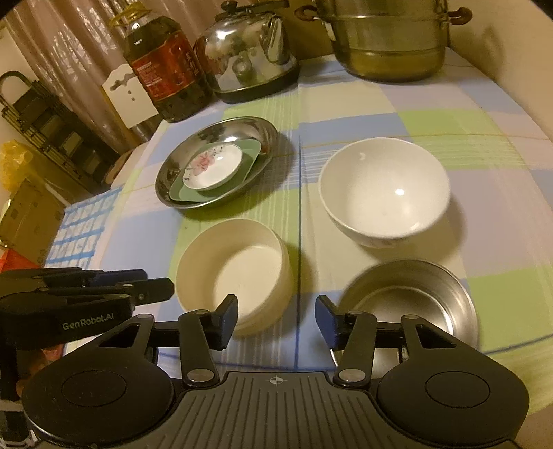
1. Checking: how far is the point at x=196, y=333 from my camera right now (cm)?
7.9cm.
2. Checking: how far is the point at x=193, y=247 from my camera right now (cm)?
26.9cm.
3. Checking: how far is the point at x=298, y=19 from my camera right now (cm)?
47.9cm.
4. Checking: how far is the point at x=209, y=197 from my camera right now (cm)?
37.4cm.
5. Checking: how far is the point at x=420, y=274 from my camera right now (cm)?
19.0cm.
